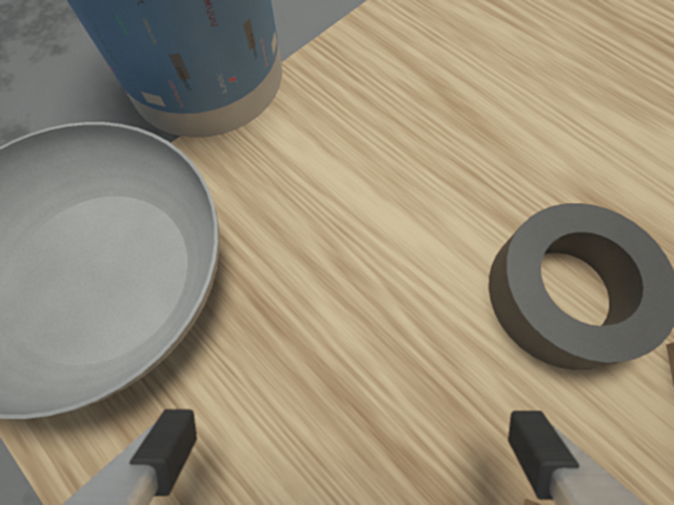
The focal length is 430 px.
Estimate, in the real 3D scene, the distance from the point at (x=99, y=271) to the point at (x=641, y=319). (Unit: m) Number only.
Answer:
0.184
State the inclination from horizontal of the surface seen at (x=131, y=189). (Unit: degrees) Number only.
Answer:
37
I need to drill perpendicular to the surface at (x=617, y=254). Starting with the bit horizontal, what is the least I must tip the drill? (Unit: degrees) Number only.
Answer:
0
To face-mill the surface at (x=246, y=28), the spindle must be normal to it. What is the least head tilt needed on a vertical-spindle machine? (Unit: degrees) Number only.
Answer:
90
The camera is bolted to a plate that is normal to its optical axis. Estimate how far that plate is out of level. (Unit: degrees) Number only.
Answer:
22
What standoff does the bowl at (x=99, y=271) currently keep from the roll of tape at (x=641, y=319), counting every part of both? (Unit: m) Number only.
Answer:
0.093
